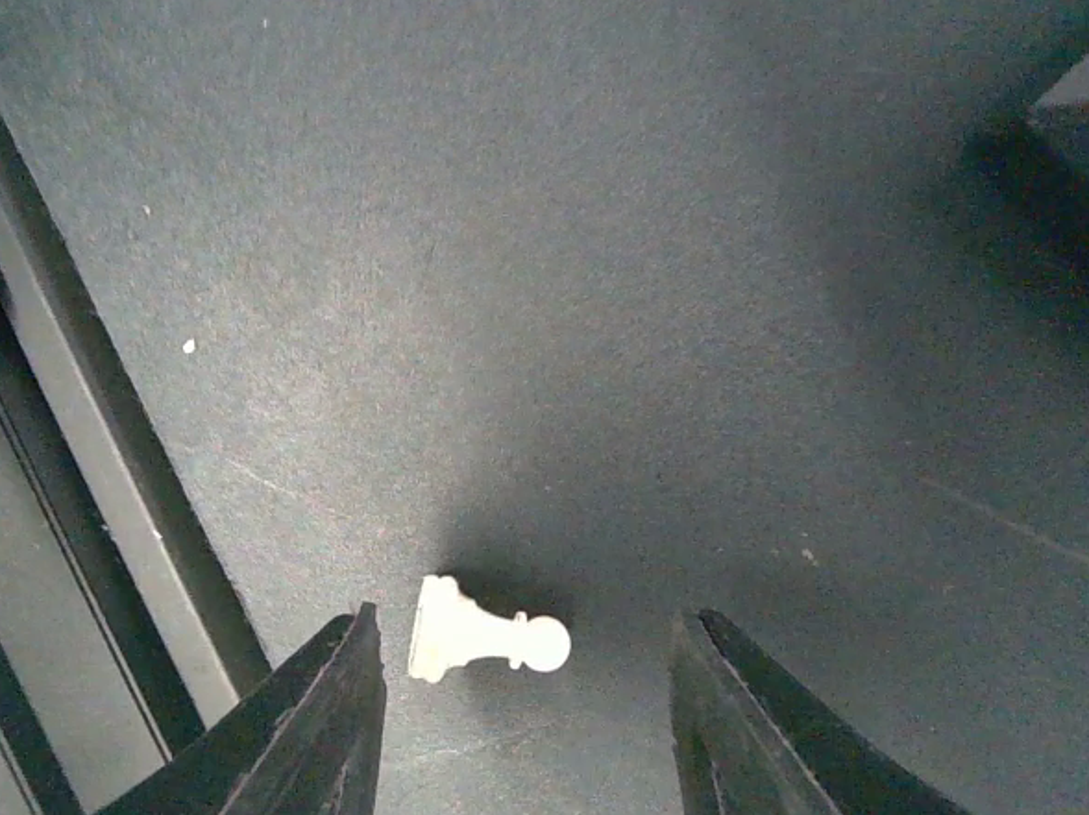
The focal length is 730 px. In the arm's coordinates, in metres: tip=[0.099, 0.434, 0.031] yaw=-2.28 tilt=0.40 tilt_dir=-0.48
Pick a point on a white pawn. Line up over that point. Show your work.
White pawn: at (457, 632)
Spot straight below the gripper: (537, 599)
Gap right in the image ≈ -0.012 m
Gap up in the image ≈ -0.005 m
Image right, in the arm's axes = (cos(yaw), sin(yaw)) = (cos(-2.28), sin(-2.28)) = (-0.651, -0.759)
Image up, in the arm's axes = (-sin(yaw), cos(yaw)) = (0.759, -0.651)
Move = gap right · image right + gap up · image up = -0.012 · (-0.651, -0.759) + (-0.005) · (0.759, -0.651) = (0.004, 0.012) m
Target = tip + move = (0.099, 0.434) + (0.004, 0.012) = (0.103, 0.446) m
Distance to move = √(0.004² + 0.012²) = 0.013 m
Lined up before the move (within 0.02 m)? 0.013 < 0.02, so yes
